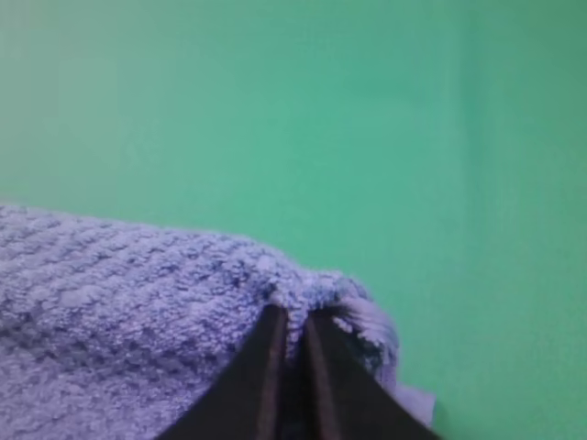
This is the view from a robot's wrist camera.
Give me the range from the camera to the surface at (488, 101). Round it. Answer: 25 cm
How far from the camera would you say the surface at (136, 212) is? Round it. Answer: 23 cm
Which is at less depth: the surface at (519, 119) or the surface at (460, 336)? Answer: The surface at (460, 336)
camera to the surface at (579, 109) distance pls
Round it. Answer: 25 cm
